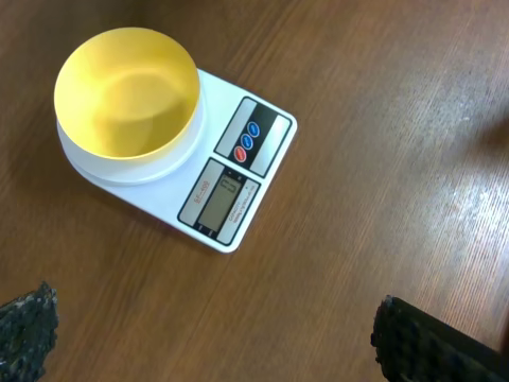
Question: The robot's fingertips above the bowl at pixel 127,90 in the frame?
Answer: Nope

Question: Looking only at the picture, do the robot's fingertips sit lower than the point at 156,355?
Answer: Nope

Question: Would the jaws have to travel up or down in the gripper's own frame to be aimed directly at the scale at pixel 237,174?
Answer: Down

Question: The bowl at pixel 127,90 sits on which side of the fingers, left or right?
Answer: Left

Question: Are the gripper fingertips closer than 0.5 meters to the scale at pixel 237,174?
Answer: Yep

